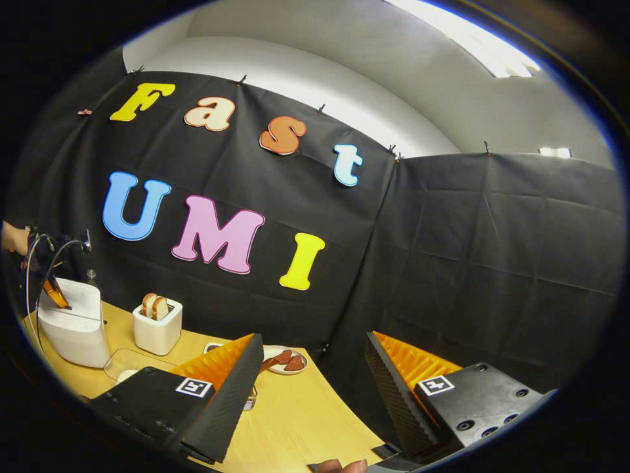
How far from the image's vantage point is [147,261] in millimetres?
684

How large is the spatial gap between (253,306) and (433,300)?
79.8cm

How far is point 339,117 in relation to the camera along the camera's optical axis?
3.912ft

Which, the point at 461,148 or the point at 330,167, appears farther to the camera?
the point at 461,148

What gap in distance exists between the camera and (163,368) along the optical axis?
38.7 centimetres

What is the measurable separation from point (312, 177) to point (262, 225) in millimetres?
372

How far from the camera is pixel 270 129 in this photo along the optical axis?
0.913m

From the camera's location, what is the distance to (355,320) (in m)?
1.011

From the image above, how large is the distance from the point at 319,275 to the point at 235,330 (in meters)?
0.515

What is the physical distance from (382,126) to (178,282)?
6.757 ft

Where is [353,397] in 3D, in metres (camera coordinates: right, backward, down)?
(0.200, -0.762, 0.941)

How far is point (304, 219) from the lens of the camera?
0.987 metres

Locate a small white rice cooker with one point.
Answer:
[71,327]

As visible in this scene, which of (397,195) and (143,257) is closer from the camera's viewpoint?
(143,257)

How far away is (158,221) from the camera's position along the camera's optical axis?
0.709 meters

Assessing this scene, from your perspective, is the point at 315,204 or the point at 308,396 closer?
the point at 308,396

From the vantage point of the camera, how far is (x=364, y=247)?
114.4 centimetres

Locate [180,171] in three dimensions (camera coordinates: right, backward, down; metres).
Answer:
(-0.590, -0.740, -0.329)
